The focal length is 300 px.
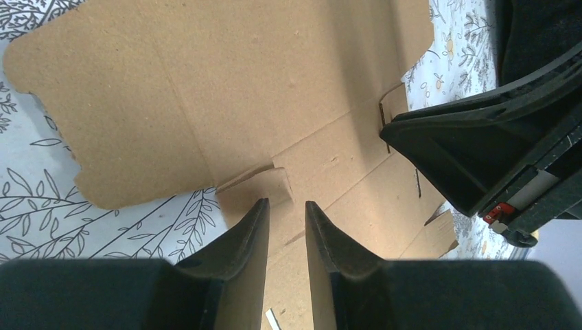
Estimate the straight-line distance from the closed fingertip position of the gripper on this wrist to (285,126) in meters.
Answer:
0.043

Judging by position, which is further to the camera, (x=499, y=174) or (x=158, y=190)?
(x=499, y=174)

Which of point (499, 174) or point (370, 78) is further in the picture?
point (370, 78)

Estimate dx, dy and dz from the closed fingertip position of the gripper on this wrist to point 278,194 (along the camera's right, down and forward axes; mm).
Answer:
(-6, -4, 15)

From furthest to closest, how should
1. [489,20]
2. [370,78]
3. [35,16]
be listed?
[489,20]
[370,78]
[35,16]

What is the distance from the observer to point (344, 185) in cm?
19.9

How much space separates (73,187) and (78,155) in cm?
1.2

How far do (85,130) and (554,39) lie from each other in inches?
16.58

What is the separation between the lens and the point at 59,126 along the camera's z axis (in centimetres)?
9.9

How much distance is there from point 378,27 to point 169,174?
0.561 feet

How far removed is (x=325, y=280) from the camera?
0.221ft

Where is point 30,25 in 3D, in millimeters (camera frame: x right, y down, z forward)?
(-84, -45, 94)

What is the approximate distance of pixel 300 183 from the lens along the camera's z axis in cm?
17.4

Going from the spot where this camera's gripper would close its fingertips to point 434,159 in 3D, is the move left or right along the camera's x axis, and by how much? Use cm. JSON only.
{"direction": "right", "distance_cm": 9.5}

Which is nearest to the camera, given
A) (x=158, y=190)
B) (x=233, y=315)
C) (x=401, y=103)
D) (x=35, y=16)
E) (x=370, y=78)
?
(x=233, y=315)

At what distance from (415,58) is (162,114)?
0.208m

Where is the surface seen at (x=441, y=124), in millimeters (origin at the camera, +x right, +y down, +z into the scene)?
(89, -26, 176)

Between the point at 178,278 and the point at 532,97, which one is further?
the point at 532,97

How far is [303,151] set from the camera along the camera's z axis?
0.172 meters

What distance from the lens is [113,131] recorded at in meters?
0.110

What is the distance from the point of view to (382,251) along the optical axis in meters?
0.241

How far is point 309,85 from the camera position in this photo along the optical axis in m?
0.168

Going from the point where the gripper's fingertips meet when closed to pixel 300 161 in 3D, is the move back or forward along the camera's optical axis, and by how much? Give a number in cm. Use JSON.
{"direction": "forward", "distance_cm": 2.2}

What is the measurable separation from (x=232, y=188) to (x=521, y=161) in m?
0.144

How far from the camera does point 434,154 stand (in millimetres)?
190

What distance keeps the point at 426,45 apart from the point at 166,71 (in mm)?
223

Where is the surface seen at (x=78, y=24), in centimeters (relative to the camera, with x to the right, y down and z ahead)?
(-7.4, -4.9, 10.0)
